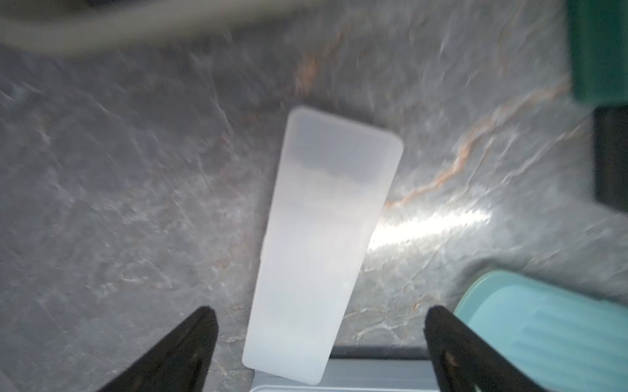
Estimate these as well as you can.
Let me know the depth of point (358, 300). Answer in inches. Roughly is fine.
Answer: About 7 inches.
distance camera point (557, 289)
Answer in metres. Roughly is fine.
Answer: Its depth is about 0.17 metres.
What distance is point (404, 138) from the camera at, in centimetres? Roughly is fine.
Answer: Approximately 15 centimetres.
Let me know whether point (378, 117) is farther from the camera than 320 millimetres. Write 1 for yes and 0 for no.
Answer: 0
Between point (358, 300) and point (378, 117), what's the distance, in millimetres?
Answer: Best guess: 139 millimetres.
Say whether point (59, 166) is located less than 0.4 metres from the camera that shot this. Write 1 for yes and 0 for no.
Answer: 1
